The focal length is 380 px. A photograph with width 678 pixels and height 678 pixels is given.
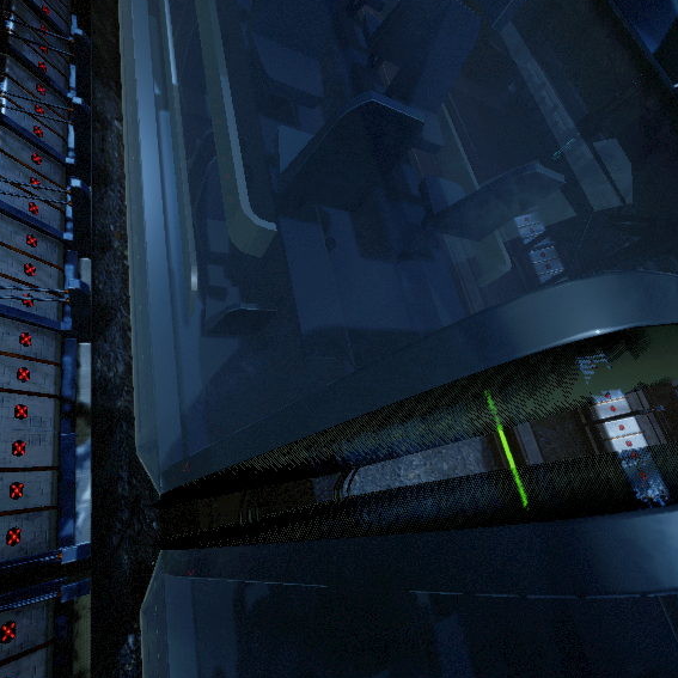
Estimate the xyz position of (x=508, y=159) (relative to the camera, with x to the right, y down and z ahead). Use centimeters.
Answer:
(592, -624, 1391)

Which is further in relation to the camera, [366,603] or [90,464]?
[90,464]

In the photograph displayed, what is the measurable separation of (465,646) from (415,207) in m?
3.08

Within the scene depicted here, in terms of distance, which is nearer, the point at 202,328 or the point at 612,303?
the point at 612,303

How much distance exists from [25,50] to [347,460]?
6645 millimetres

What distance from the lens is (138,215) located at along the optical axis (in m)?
3.75

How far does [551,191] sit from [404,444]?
191 centimetres

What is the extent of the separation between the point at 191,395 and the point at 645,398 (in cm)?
1322

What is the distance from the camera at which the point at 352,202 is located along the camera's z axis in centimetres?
235

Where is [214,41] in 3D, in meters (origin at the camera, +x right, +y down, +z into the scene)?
(-0.76, -1.81, 2.39)

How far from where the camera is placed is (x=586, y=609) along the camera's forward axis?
6607 mm

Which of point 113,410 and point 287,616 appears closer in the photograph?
point 287,616

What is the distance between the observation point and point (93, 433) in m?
4.25

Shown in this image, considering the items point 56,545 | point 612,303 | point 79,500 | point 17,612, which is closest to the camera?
point 612,303

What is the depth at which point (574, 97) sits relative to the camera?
22983 mm

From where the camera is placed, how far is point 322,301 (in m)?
2.35

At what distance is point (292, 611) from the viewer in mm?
3206

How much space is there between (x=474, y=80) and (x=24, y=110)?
52.5 ft

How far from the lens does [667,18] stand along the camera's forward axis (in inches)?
48.4

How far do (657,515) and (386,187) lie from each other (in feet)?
10.2

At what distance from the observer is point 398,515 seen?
1.40m

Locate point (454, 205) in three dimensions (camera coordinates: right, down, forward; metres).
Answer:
(0.79, -0.91, 2.68)

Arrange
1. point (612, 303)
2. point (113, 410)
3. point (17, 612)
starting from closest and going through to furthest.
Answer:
point (612, 303)
point (17, 612)
point (113, 410)
